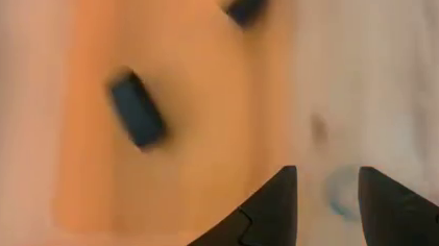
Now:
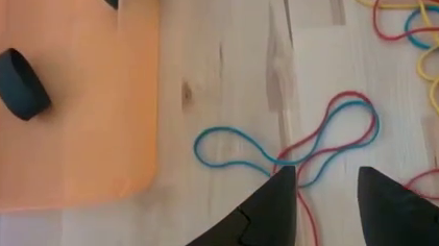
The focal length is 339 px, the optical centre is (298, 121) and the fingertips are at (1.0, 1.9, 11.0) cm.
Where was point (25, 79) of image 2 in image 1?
[144, 105]
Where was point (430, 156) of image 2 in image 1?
out of view
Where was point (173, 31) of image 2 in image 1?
[301, 51]
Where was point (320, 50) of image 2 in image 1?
out of view
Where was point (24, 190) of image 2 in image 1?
[143, 225]
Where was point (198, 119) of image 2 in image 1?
[332, 157]
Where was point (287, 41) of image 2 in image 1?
[435, 70]
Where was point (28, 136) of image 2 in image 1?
[145, 165]
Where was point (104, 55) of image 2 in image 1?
[225, 78]
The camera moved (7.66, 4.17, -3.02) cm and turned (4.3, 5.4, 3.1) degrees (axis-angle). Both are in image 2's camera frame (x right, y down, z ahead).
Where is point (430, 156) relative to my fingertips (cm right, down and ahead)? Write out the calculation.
Same point in image 1: out of view, so can't triangulate
Depth by eye ≈ 24.0 cm
Right of the camera = (x - centre x) × depth / focal length = (430 - 298) × 24.0 / 339 = 9.3 cm
Down from the camera = (y - centre y) × depth / focal length = (156 - 121) × 24.0 / 339 = 2.5 cm
Offset = (right, down, depth) - fingertips = (9.3, 2.5, 24.0) - (1.0, 1.9, 11.0) = (8.3, 0.6, 13.0) cm
Between the fingers? no
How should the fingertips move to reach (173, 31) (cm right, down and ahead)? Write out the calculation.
Same point in image 1: (301, 51)
Lens distortion: small
Corrected for the turn = (301, 51) rotated by (-4.3, -5.4, -3.1) degrees = (266, 78)
Disparity in x = 266 - 173 = 93 px
Pixels from centre = 266 - 298 = -32 px
Depth = (focal length × move right - pixels from centre × move ahead) / disparity = (339 × 7.66 - (-32) × (-3.02)) / 93 = (2596.74 - 96.64) / 93 = 2500.1 / 93 = 26.9 cm
Right of the camera = (x - centre x) × depth / focal length = (173 - 298) × 26.9 / 339 = -9.9 cm
Down from the camera = (y - centre y) × depth / focal length = (31 - 121) × 26.9 / 339 = -7.1 cm
Offset = (right, down, depth) - fingertips = (-9.9, -7.1, 26.9) - (1.0, 1.9, 11.0) = (-10.9, -9.0, 15.9) cm
Between the fingers? no
